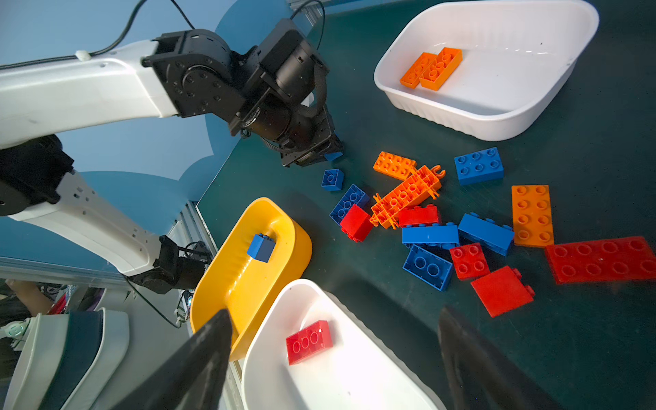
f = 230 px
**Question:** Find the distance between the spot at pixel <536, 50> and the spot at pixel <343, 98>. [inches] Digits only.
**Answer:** 13.0

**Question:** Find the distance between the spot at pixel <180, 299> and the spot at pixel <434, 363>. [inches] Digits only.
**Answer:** 22.5

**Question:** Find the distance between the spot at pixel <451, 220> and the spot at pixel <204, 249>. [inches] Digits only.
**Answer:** 22.4

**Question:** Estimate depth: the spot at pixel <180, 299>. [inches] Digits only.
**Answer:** 21.9

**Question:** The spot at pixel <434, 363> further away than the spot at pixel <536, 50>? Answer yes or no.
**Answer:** no

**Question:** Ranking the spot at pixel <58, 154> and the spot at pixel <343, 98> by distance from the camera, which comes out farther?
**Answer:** spot at pixel <343, 98>

